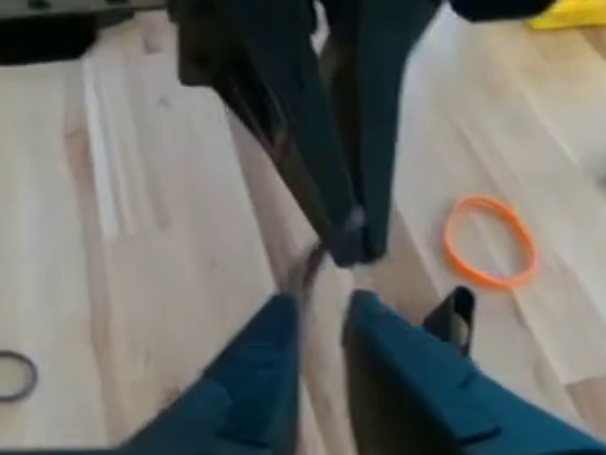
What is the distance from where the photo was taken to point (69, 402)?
287mm

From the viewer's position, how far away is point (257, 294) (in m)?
0.336

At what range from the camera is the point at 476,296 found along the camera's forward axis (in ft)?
1.166

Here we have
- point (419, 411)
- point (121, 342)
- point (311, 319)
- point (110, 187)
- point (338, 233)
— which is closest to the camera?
point (419, 411)

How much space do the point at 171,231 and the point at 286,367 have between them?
0.936ft

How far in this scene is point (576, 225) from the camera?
39.7 centimetres

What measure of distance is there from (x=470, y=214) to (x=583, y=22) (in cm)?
24.2

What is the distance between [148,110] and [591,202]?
0.293 meters

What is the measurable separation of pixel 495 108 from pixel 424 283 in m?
0.166

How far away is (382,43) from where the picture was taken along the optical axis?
15.5cm

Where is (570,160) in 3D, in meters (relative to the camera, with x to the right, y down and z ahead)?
(0.180, -0.046, 0.430)

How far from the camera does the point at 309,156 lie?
5.89 inches

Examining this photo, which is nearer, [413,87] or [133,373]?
[133,373]

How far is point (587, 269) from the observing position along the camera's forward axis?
378 millimetres

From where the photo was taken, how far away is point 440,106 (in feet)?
1.458

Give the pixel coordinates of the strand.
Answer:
(307, 265)

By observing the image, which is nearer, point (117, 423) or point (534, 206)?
point (117, 423)

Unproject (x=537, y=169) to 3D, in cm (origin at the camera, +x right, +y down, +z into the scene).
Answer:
(15.5, -3.8, 42.0)
